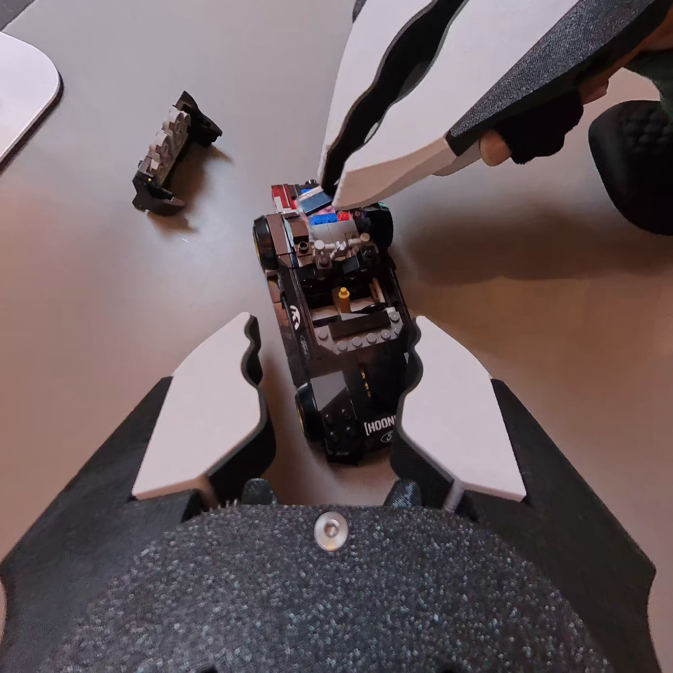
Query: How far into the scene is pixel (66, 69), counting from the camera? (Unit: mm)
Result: 176 mm
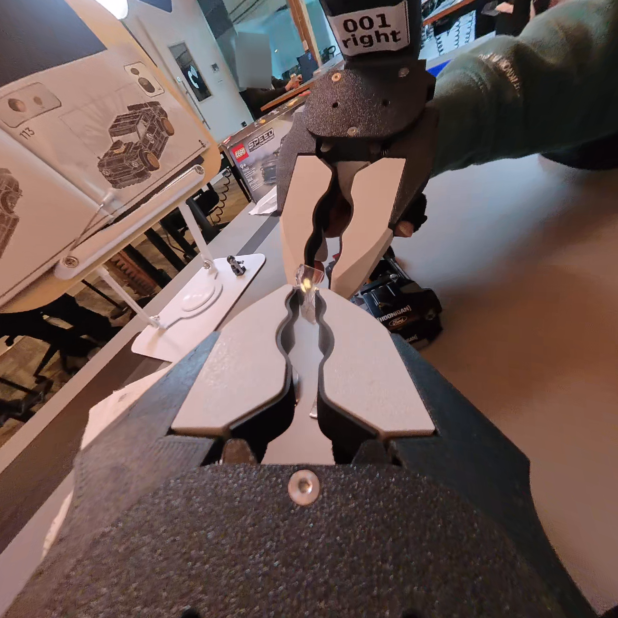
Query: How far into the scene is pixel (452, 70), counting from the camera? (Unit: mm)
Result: 202 mm
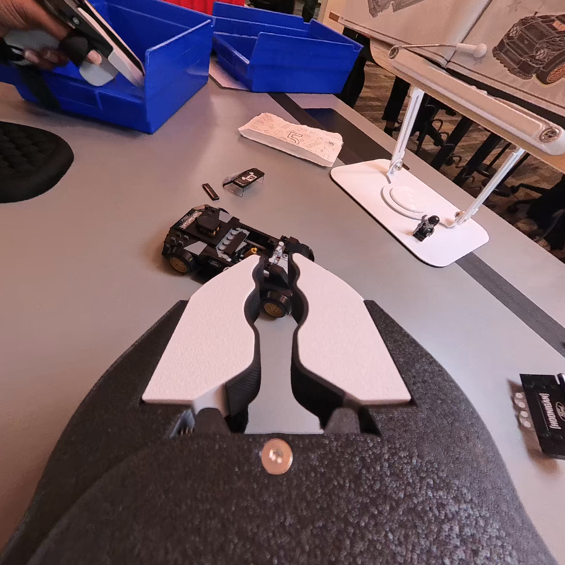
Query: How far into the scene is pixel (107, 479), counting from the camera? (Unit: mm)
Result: 47 mm
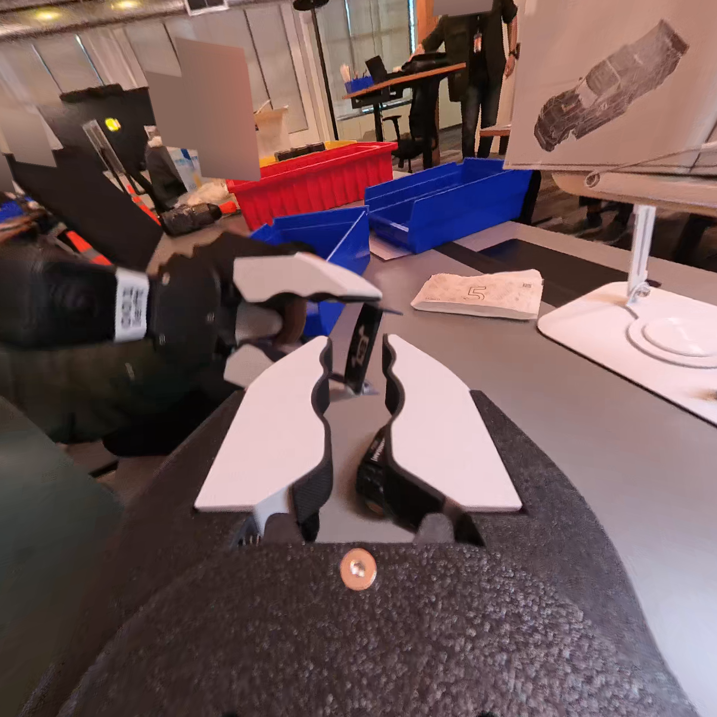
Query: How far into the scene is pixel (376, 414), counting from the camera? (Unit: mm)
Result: 318 mm
